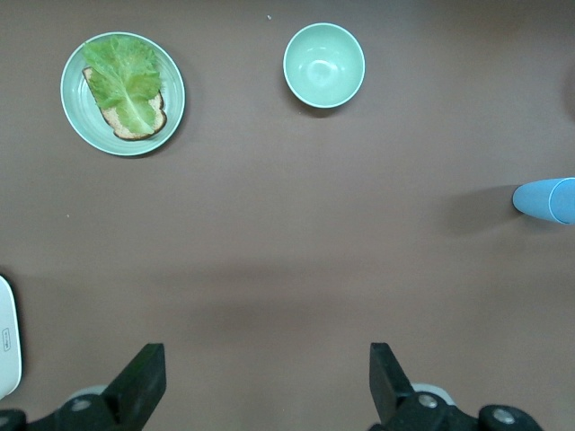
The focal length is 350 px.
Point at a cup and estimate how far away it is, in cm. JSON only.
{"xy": [548, 199], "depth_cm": 57.7}
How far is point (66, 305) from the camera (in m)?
0.627
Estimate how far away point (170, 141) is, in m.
0.611
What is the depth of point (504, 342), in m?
0.701
